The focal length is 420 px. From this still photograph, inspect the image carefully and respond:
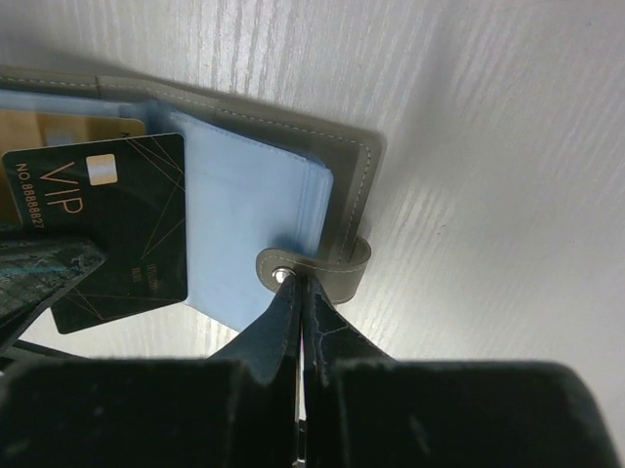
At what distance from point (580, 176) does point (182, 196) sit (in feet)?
0.458

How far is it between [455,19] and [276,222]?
8.5cm

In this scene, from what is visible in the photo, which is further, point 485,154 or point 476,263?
point 476,263

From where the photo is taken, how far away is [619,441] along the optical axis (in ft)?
0.679

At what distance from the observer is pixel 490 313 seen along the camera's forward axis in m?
0.178

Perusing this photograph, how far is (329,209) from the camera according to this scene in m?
0.157

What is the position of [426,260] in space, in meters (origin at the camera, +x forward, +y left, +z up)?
(0.169, -0.045, -0.011)

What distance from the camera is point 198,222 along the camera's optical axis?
165 mm

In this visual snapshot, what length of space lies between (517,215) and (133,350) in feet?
0.691

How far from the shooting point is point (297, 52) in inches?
5.29

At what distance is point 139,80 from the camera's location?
0.142 metres

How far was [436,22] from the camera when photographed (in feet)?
0.404

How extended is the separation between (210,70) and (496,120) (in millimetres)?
96

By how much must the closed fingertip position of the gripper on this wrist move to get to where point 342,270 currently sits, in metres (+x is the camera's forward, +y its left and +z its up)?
(0.004, -0.015, 0.004)

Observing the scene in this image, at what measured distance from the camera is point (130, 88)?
14.5 cm

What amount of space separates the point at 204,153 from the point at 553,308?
149 millimetres

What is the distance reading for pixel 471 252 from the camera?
0.163 meters

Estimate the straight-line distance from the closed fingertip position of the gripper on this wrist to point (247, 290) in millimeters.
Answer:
32

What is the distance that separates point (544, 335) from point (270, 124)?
14.3 centimetres

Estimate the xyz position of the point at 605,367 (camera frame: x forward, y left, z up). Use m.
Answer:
(0.182, -0.127, -0.058)

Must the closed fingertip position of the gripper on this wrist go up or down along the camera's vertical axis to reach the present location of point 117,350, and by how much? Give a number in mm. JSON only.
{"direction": "down", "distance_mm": 51}

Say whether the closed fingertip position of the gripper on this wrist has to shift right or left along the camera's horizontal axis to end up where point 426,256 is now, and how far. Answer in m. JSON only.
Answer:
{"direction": "right", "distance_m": 0.049}

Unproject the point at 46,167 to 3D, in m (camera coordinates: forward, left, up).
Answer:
(0.132, 0.085, 0.021)
